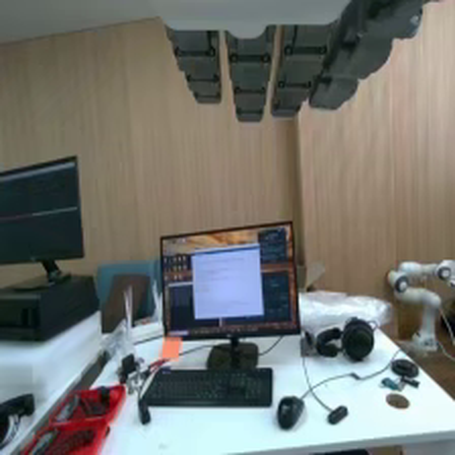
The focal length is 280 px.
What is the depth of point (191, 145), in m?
2.735
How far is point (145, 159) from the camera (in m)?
2.740
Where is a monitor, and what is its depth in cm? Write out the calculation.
Pixel: (232, 285)
Endpoints: (163, 292), (295, 283)
Span in the image = √((295 − 163)² + (292 − 283)²) = 132 px
Actual span ≈ 51.7 cm
Distance = focal length × actual span ÷ span in the image = 280 × 51.7 ÷ 132 = 109.7 cm
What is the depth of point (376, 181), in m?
2.506
